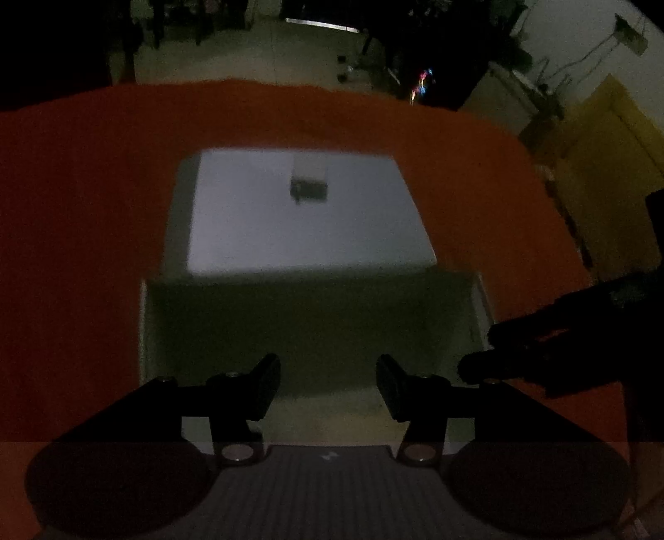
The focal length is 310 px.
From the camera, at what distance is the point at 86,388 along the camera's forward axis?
0.844 feet

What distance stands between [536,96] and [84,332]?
1388 millimetres

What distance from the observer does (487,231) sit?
0.55 meters

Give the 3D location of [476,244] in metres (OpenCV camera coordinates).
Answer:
(0.274, -0.079, 0.520)

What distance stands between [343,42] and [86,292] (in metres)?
2.50

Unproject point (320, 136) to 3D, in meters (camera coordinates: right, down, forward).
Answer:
(-0.018, -0.292, 0.545)

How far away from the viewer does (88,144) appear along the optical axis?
0.40 meters

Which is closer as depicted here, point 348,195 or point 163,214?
point 163,214

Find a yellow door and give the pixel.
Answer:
(606, 158)

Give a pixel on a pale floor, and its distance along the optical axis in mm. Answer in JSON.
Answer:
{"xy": [257, 50], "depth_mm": 1507}

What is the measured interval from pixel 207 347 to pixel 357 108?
612 mm

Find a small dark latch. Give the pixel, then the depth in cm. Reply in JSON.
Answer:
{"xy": [309, 188], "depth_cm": 43.4}

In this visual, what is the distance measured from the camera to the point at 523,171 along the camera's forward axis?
736 mm

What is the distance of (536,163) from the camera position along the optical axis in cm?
80.1

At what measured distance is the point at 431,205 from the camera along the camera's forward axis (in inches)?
20.97

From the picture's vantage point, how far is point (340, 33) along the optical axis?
6.309 feet

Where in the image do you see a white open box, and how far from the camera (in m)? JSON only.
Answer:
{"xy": [482, 299], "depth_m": 0.306}

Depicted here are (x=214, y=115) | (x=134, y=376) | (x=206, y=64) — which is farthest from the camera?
(x=206, y=64)

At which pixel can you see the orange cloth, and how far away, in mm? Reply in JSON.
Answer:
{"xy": [83, 208], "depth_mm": 350}

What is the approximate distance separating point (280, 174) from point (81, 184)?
352 millimetres

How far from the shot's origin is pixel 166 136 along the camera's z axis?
45.3cm

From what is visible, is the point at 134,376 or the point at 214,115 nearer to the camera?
the point at 134,376
